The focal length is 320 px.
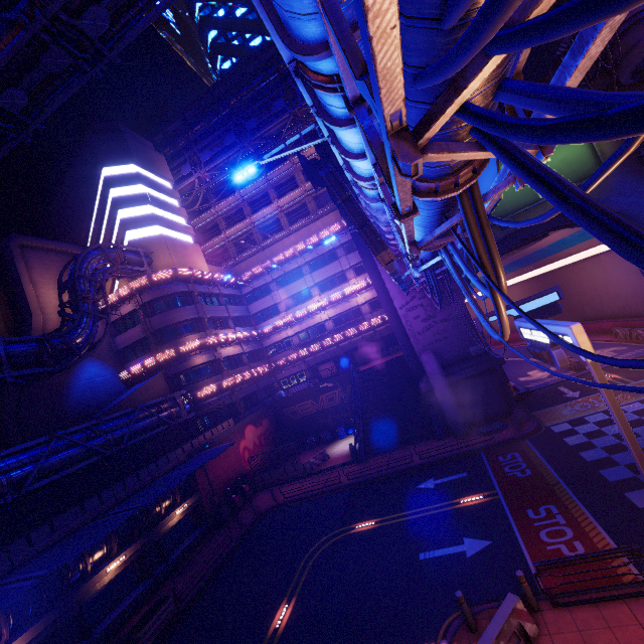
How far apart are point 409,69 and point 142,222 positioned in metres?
38.0

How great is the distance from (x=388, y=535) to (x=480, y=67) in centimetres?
1800

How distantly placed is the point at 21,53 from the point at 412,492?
88.0 ft

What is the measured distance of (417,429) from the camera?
1009 inches

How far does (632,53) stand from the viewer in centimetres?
1802

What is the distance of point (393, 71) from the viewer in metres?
2.24

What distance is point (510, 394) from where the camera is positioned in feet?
69.4

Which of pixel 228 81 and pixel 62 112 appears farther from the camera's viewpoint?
pixel 62 112

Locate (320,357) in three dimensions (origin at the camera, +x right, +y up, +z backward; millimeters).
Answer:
(-191, -4514, -40688)

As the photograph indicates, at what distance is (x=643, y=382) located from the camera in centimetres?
1969

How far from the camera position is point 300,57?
4.96 metres

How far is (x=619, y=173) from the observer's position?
2078 cm

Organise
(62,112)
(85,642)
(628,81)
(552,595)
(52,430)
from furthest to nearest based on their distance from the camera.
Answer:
(62,112)
(52,430)
(628,81)
(85,642)
(552,595)

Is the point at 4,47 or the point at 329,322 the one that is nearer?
the point at 4,47

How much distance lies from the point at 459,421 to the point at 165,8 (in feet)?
87.1

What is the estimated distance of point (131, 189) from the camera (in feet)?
115

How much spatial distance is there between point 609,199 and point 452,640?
85.1ft

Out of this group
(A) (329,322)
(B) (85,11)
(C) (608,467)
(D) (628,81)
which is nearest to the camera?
(B) (85,11)

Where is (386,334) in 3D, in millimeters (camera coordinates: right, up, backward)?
(7703, -1493, -38219)

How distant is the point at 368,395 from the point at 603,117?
31.3m

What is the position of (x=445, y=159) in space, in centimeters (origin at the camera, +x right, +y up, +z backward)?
(133, 175, -347)

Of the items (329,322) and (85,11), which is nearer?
(85,11)

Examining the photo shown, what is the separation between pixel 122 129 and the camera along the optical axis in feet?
121
